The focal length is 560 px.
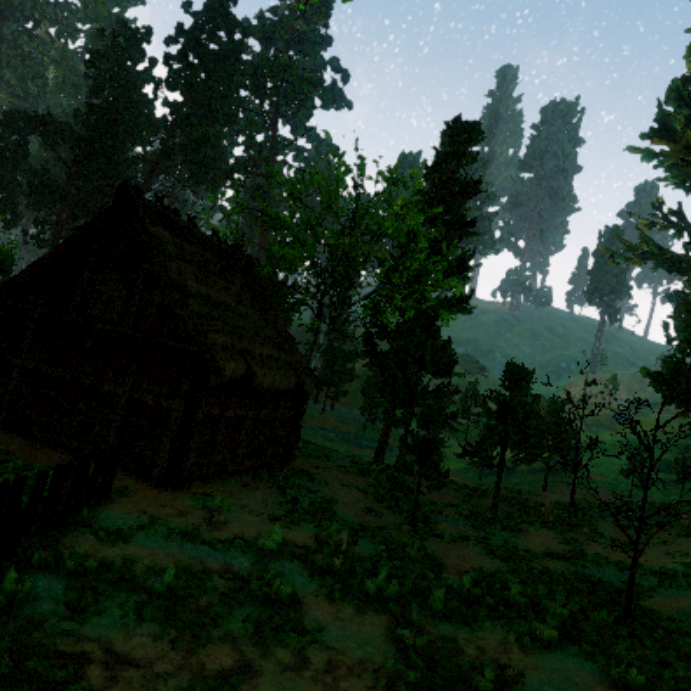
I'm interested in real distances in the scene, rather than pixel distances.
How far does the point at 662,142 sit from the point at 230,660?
69.0 metres

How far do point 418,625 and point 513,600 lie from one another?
114 inches

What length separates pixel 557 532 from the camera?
68.4 feet

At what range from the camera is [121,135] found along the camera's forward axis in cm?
6327

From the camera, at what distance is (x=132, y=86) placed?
63721 mm

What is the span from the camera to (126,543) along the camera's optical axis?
10859 millimetres

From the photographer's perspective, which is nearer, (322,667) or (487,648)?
(322,667)

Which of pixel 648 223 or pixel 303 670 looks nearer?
pixel 303 670

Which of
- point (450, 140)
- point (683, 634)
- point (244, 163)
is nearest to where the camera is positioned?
point (683, 634)

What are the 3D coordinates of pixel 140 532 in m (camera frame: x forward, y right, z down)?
(11.57, -4.06, 3.63)

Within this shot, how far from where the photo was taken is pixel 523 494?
36.0 m

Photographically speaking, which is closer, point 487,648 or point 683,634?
point 487,648

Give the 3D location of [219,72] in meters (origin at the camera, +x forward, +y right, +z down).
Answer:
(61.31, -14.39, -31.37)

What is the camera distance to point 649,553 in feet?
66.6

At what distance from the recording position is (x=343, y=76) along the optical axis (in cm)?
7228

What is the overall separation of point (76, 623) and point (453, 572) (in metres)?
8.94

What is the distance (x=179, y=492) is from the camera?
1511 cm

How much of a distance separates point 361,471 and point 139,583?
16775mm

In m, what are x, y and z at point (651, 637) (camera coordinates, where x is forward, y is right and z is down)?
(11.71, 6.12, 5.75)

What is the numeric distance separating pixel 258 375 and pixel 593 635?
1064 cm

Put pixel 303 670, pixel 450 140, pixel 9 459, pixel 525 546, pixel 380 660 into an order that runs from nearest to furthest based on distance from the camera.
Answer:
pixel 303 670
pixel 380 660
pixel 9 459
pixel 525 546
pixel 450 140

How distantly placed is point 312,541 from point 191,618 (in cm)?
544

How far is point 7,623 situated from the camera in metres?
7.37
